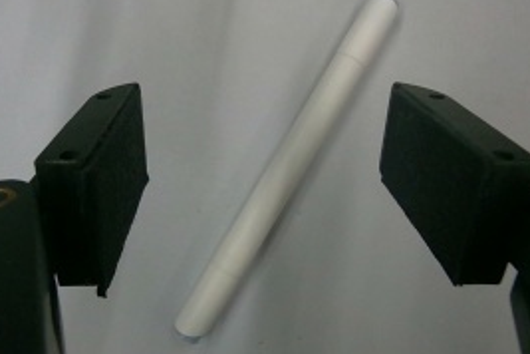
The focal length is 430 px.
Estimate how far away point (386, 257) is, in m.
0.162
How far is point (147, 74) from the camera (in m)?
0.182
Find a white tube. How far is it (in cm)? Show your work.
Position in the image: (362, 44)
Endpoints: (273, 159), (302, 176)
Apparent size = sqrt((302 - 273)^2 + (176 - 159)^2) = 34 px
Real size: about 1.3 cm
Depth = focal length * real size / apparent size = 430 * 1.3 / 34 = 16.4 cm
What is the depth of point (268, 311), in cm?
16.5
